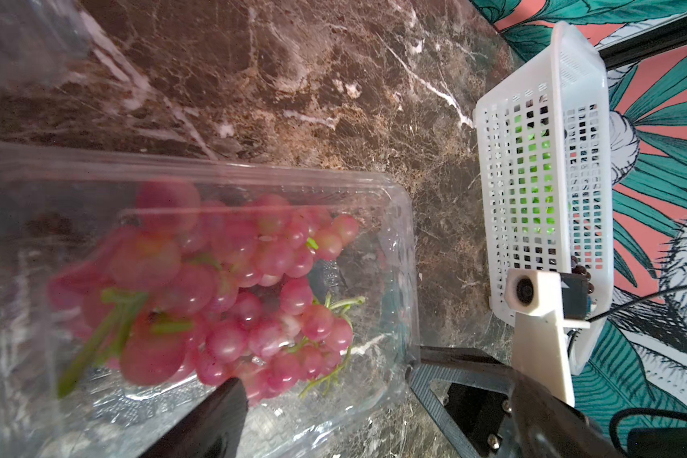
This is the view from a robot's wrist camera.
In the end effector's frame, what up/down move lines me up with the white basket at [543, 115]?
Up 6.5 centimetres

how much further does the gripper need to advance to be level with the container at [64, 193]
5.3 centimetres

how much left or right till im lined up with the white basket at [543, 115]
Right 16.8 centimetres

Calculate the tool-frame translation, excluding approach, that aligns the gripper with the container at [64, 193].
Left 13.7 centimetres, up 4.9 centimetres

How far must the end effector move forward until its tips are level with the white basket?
23.2 centimetres

